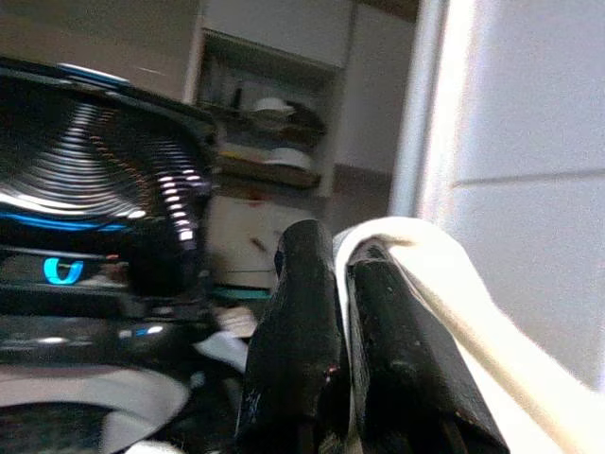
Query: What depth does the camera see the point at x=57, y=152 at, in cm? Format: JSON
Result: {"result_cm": 60.6}
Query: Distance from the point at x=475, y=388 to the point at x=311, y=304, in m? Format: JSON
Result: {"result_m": 0.029}
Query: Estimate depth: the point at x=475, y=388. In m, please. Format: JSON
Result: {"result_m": 0.061}
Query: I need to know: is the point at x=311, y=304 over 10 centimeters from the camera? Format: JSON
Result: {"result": false}
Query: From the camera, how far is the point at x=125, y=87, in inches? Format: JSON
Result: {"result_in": 24.8}
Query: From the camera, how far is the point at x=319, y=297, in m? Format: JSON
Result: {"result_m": 0.067}
